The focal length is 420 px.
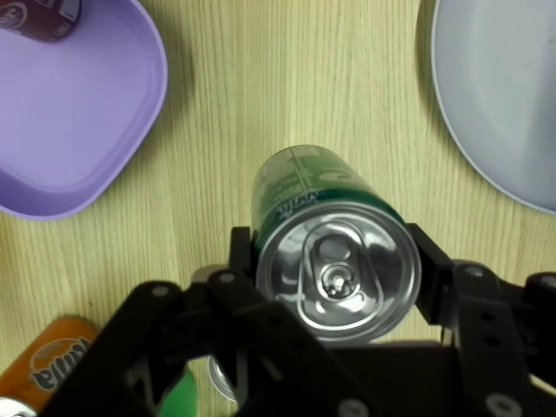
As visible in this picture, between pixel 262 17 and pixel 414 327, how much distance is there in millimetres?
278

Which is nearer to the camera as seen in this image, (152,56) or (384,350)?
(384,350)

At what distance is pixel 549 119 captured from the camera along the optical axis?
1.100 feet

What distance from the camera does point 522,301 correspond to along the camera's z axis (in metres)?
0.123

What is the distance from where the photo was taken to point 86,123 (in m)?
0.318

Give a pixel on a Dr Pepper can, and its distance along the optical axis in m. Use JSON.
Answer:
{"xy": [41, 18], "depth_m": 0.255}

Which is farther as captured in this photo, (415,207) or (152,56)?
(415,207)

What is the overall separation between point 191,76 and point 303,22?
0.091 metres

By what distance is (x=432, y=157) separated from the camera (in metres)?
0.340

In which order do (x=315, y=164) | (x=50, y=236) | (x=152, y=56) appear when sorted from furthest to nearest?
1. (x=50, y=236)
2. (x=152, y=56)
3. (x=315, y=164)

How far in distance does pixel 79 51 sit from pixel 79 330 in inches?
8.68

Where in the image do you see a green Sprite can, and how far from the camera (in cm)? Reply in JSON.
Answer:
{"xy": [298, 179], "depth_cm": 15.7}

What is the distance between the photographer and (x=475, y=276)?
0.410ft

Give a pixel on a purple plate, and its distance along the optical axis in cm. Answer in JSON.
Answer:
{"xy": [23, 110], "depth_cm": 31.3}

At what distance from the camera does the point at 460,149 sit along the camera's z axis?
32.6 cm

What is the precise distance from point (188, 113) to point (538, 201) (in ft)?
0.916

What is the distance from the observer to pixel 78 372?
8.5 cm

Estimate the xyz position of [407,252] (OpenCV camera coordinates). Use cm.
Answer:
(4.1, 1.4, 14.0)

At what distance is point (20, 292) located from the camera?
0.346 metres

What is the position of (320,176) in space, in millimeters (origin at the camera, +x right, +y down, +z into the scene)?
(15, -11, 155)
